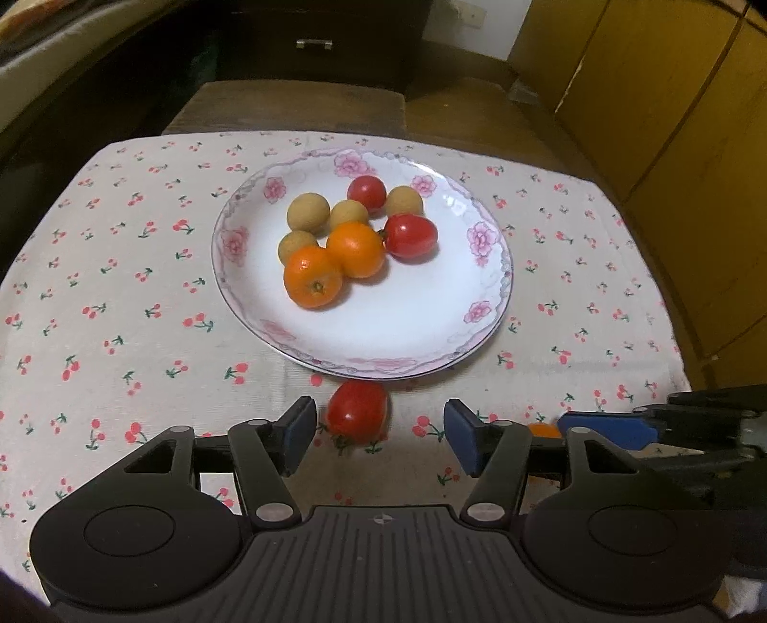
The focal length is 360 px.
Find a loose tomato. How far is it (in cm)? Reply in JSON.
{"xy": [357, 414], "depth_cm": 16.3}
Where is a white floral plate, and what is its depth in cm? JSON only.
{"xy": [383, 345], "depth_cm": 20.4}
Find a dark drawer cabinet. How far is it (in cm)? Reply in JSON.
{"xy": [314, 43], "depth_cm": 70.4}
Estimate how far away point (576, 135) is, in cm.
81.8
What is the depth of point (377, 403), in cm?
16.9
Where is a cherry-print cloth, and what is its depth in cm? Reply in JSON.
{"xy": [120, 312], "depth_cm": 18.5}
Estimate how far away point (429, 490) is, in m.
0.175
